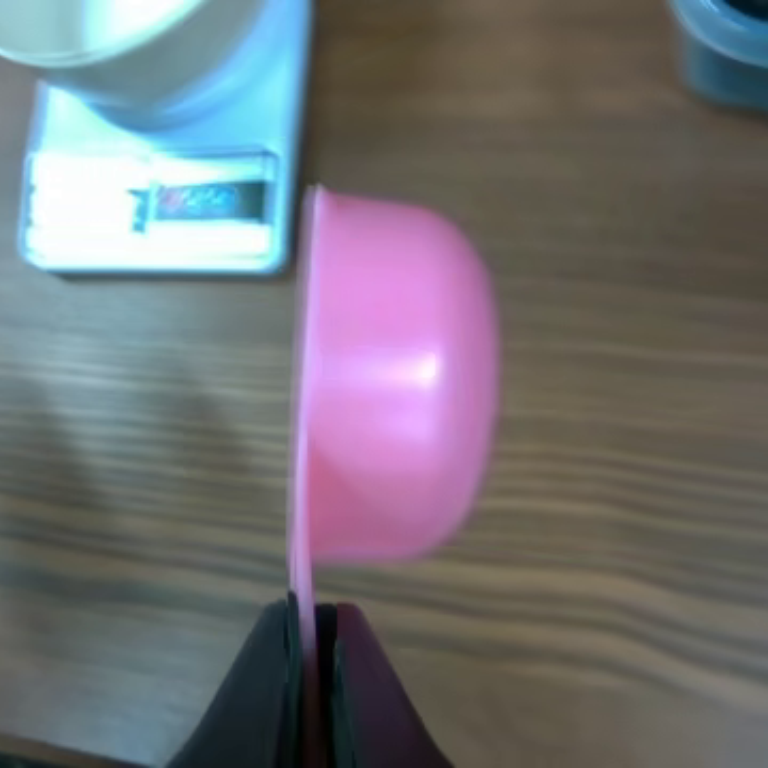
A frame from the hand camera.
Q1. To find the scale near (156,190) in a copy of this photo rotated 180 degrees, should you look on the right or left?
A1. right

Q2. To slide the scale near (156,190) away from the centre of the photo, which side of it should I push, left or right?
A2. right

